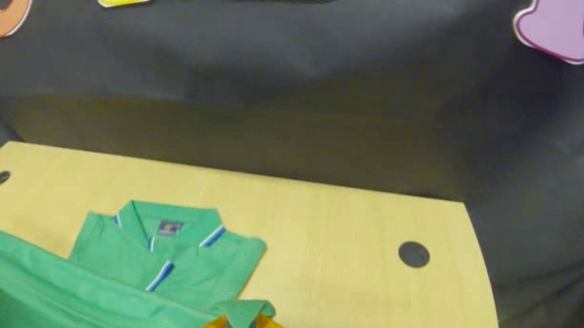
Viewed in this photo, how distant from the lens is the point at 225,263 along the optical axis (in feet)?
1.101

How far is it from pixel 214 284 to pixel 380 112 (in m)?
0.300

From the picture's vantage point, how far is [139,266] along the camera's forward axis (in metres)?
0.308

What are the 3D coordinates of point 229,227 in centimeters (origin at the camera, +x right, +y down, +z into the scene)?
(-8.2, 9.7, 38.9)

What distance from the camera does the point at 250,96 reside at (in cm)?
36.3

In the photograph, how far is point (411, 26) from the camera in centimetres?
26.9

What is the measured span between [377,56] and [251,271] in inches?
12.22

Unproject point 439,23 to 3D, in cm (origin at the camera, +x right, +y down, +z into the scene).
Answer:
(16.0, -16.8, 26.0)

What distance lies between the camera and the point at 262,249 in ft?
1.186

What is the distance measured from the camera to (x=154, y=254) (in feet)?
1.070

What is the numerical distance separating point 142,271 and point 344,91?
0.336 meters

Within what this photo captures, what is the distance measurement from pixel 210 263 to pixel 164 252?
0.195 ft

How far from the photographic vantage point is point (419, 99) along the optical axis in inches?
13.05

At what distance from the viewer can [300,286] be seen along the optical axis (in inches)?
12.95

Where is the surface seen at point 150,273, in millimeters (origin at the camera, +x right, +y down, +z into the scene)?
(-161, 144, 302)

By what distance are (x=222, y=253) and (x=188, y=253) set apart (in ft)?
0.138

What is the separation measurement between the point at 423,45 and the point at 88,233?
19.30 inches

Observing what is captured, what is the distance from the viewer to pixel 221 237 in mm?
370
